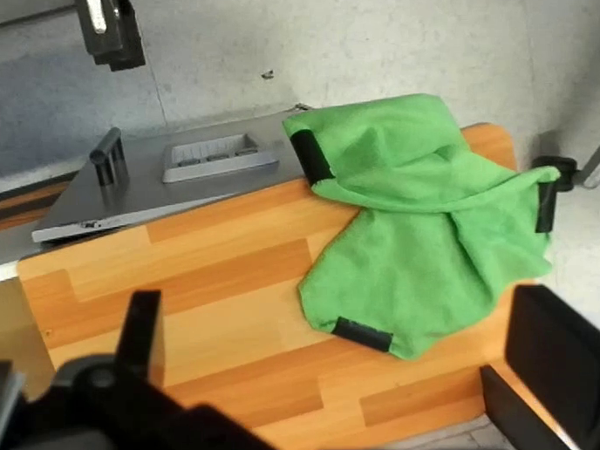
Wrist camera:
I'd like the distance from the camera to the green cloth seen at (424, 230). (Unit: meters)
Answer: Estimated at 0.511 m.
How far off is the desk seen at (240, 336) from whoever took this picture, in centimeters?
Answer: About 52.2 cm.
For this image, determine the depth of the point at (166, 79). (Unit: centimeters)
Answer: Approximately 103.3 cm.
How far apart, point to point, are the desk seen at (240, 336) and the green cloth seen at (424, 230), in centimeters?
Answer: Somewhere around 16.9 cm.
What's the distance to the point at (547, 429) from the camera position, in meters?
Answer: Looks like 0.509 m.
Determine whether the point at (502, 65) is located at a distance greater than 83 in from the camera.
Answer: no
